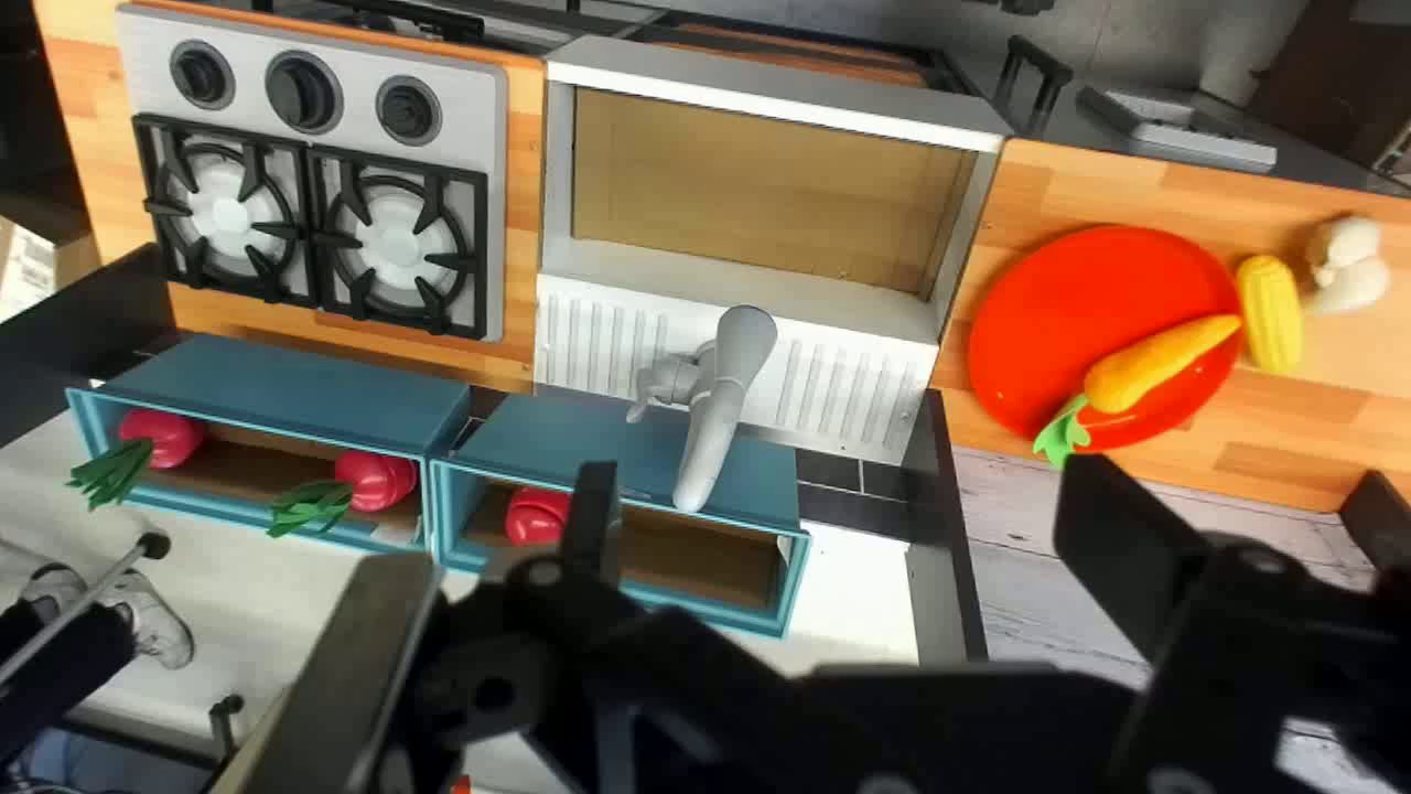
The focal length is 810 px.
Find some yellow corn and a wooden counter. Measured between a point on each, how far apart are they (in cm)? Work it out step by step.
Yellow corn: at (1271, 314), depth ≈ 56.7 cm
Wooden counter: at (1323, 409), depth ≈ 62.2 cm
Offset across the image ≈ 10.3 cm
Depth offset = 62.2 - 56.7 = 5.5 cm
Distance = √(offset across the image² + depth offset²) = √(10.3² + 5.5²) = 11.7 cm
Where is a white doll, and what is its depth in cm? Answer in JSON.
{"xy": [1350, 268], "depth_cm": 55.5}
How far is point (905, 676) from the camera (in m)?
0.097
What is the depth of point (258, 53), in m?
0.630
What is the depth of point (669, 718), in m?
0.084
